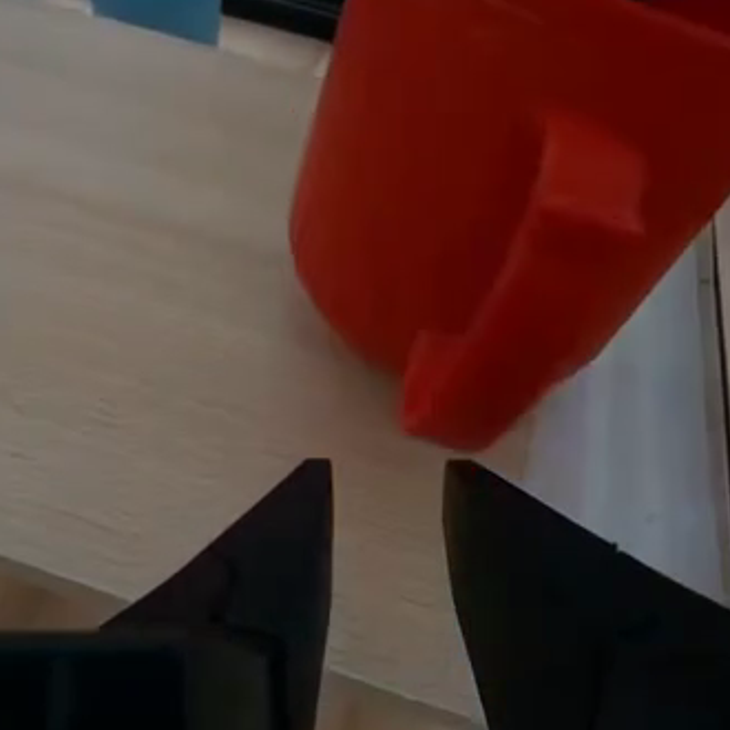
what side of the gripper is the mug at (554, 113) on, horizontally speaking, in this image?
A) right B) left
A)
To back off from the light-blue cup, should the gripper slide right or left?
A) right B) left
A)
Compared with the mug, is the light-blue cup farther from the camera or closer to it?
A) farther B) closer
A)
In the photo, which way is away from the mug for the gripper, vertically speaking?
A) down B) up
A)
